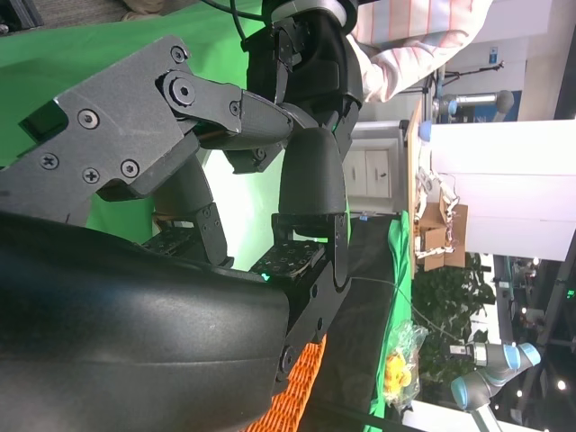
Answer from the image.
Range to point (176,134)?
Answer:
roughly 103 millimetres
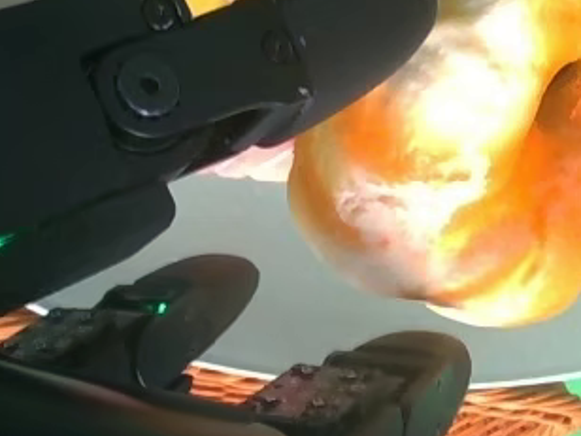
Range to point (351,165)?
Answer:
roughly 124 millimetres
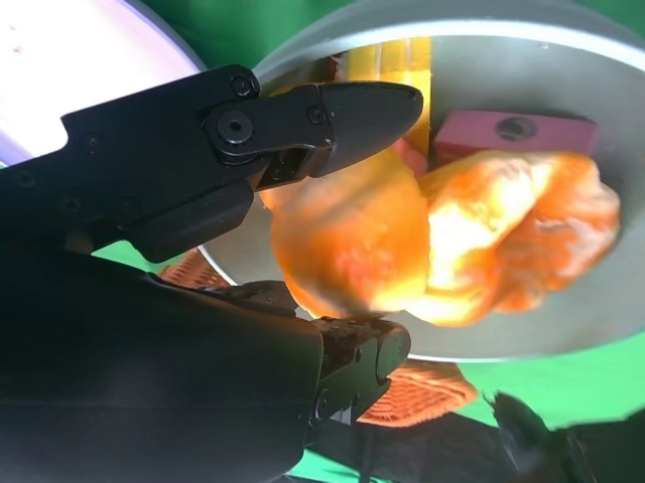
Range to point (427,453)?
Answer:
roughly 840 millimetres
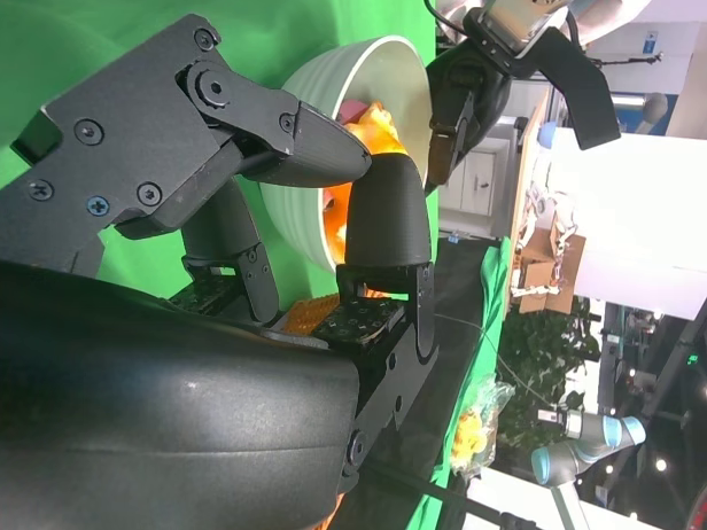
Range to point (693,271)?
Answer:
roughly 2252 millimetres
